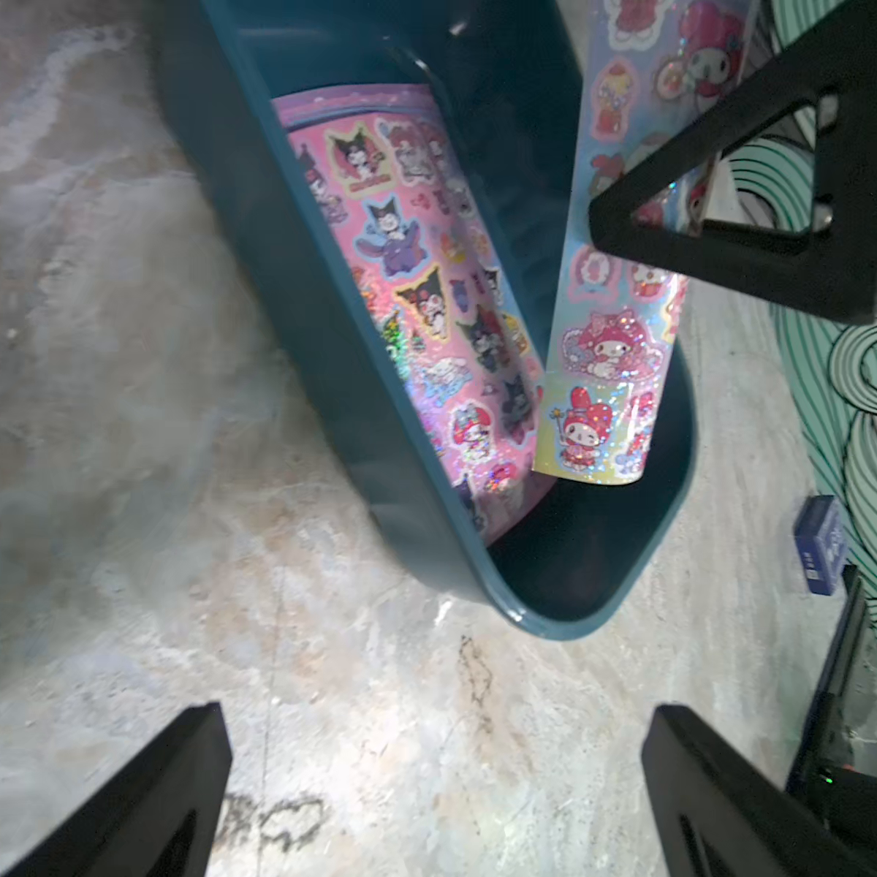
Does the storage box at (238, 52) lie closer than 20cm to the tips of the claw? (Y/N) Y.
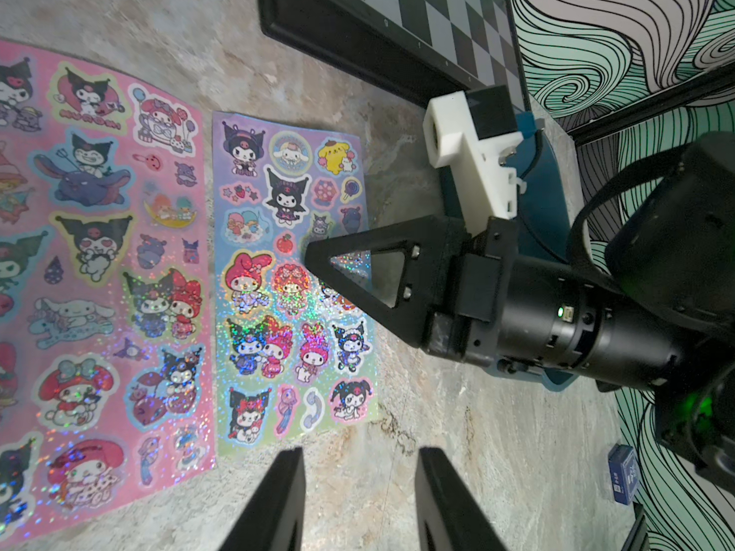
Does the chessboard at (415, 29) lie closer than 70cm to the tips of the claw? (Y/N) Y.
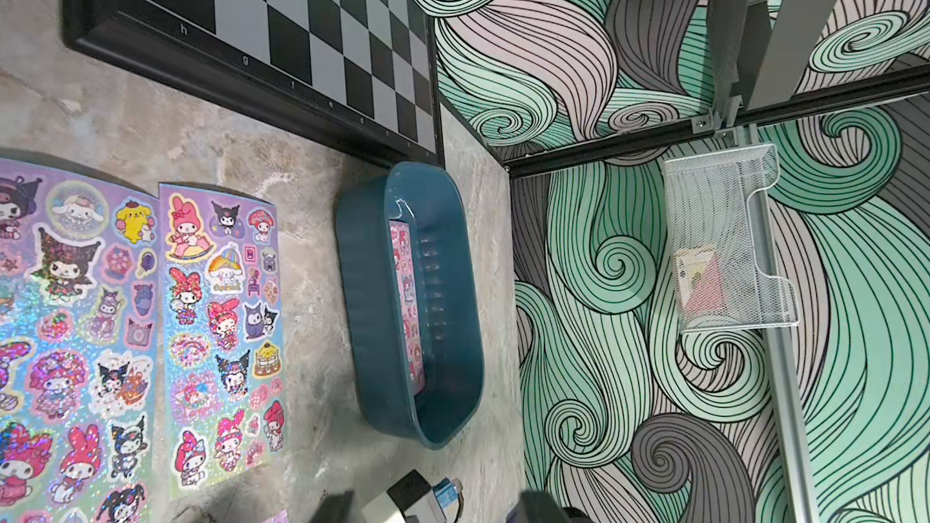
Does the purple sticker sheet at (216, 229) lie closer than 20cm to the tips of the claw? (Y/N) N.
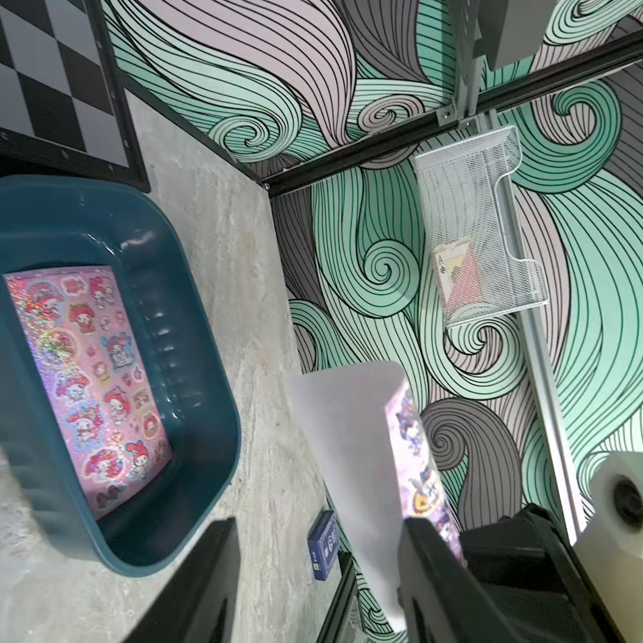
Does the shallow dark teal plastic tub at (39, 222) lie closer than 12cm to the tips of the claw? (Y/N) N.
